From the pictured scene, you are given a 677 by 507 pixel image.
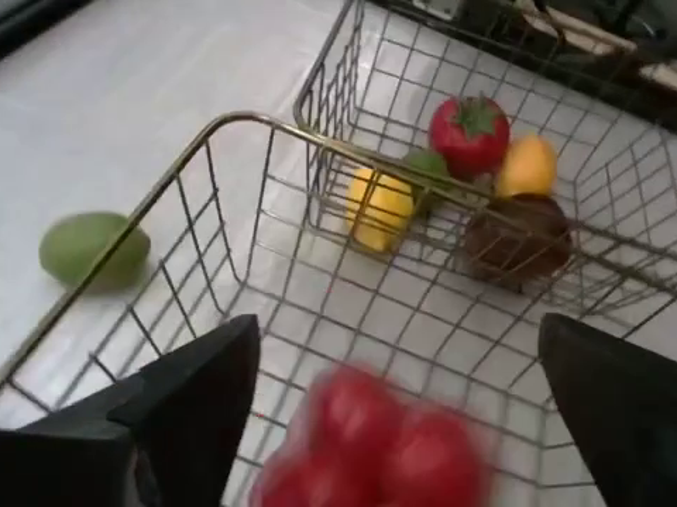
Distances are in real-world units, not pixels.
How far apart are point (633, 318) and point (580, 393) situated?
13.84 inches

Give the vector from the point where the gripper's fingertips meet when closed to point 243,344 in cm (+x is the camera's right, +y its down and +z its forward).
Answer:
(-3.4, -0.2, -1.5)

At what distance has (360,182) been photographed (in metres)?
0.393

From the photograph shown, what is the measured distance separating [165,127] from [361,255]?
0.645ft

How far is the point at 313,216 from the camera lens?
367 mm

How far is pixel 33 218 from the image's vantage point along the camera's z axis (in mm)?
319

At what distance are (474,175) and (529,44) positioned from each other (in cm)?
29.5

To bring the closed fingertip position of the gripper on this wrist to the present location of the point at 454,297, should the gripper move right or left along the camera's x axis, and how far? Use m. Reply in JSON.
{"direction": "right", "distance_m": 0.076}

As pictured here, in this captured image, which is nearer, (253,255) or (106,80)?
(253,255)

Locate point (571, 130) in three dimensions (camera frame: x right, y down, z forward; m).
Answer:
(0.264, -0.139, 0.504)

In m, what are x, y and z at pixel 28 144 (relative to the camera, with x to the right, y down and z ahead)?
(-0.233, -0.082, 0.352)

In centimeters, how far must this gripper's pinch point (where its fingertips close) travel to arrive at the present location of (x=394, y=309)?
22.9

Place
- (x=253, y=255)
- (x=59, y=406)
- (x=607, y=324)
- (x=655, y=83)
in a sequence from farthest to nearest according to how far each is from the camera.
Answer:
(x=655, y=83), (x=607, y=324), (x=253, y=255), (x=59, y=406)

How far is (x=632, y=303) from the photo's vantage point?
0.381m

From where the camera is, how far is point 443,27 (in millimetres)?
542

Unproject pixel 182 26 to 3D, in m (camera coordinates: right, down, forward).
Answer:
(-0.155, -0.228, 0.462)

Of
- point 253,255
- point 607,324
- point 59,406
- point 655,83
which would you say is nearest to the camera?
point 59,406

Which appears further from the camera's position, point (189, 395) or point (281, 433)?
point (281, 433)

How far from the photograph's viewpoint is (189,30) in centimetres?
46.2

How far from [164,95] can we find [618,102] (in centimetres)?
51.9

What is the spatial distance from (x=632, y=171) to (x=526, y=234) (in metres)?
0.349

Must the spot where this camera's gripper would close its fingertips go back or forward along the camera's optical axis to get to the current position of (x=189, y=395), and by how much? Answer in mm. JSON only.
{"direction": "back", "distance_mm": 36}

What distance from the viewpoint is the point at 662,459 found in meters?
0.067

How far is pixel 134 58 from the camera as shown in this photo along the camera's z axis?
16.69 inches

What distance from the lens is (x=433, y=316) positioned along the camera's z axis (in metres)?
0.331

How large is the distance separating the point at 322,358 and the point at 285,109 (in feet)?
0.791

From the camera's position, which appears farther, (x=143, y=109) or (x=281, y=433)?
(x=143, y=109)
